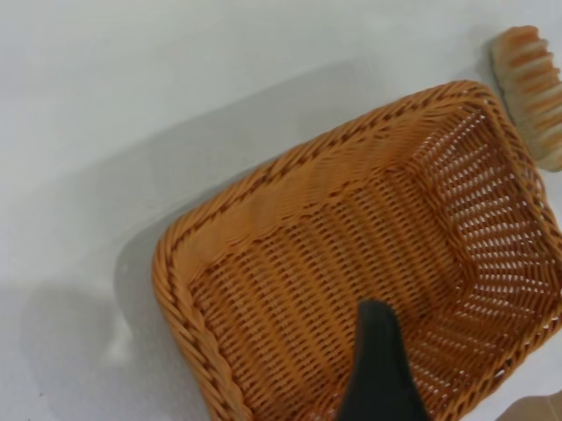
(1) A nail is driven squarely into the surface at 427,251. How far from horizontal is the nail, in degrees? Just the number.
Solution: 87
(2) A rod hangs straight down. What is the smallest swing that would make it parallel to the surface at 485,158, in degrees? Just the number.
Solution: 6
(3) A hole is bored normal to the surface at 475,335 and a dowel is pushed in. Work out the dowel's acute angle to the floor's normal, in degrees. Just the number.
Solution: 72
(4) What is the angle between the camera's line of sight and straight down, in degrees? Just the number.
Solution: 26
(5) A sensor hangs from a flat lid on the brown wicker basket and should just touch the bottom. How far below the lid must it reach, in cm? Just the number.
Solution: 8.2
